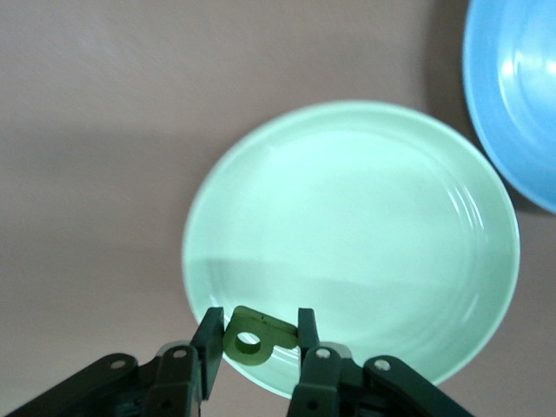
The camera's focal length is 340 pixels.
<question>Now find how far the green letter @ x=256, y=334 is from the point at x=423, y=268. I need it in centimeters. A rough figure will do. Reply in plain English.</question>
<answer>Straight-line distance, the point at x=423, y=268 to the green letter @ x=256, y=334: 13 cm.</answer>
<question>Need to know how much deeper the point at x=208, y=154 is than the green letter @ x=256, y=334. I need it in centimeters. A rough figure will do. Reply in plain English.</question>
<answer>Depth-wise, the point at x=208, y=154 exceeds the green letter @ x=256, y=334 by 7 cm.</answer>
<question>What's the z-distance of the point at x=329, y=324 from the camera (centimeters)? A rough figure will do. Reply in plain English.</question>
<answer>The camera sees the point at x=329, y=324 at a depth of 24 cm.</answer>
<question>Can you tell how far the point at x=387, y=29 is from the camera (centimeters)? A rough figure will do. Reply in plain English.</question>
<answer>From the lens, the point at x=387, y=29 is about 19 cm away.</answer>
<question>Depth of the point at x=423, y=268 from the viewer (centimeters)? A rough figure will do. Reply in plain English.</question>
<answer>Looking through the camera, the point at x=423, y=268 is about 22 cm away.</answer>
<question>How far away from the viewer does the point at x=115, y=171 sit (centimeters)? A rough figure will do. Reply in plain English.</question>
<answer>The point at x=115, y=171 is at a depth of 22 cm.</answer>
